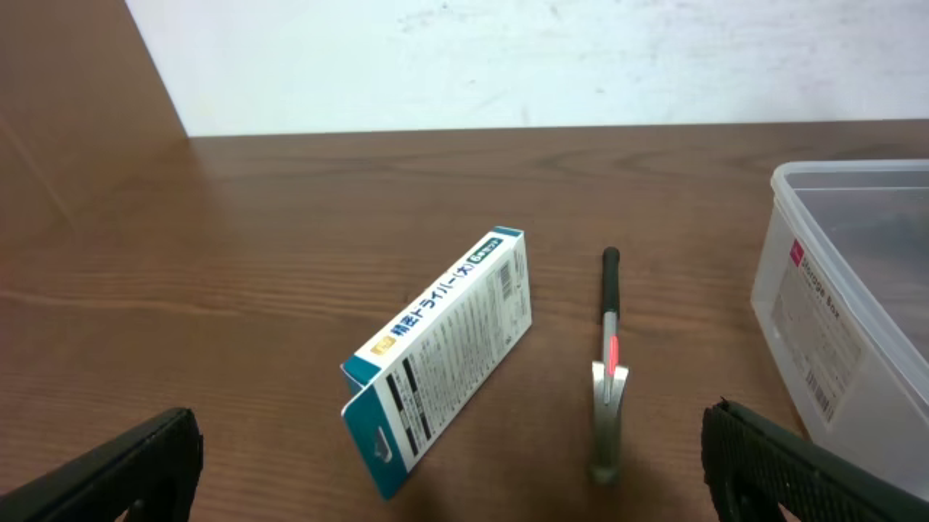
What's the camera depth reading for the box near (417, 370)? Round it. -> 0.23 m
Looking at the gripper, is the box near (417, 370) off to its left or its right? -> Left
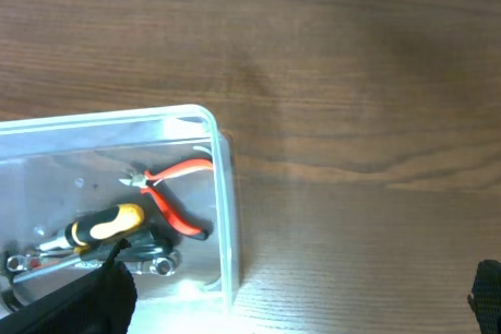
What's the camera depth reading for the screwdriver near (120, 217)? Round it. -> 0.33 m
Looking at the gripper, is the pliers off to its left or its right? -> Left
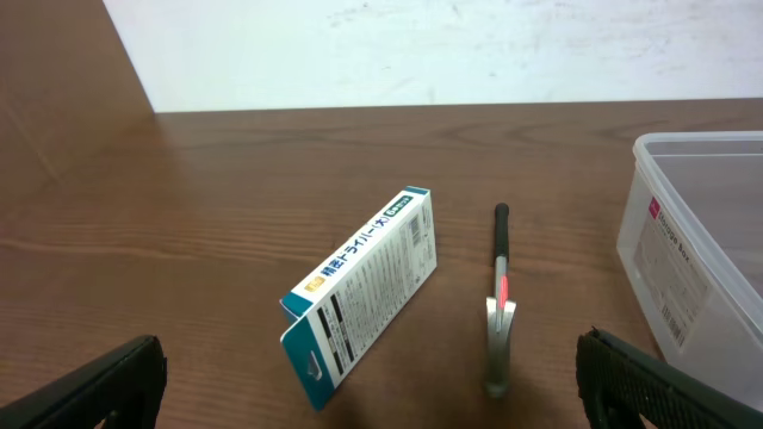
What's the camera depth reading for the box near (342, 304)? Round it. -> 0.23 m
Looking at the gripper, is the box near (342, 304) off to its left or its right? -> Left
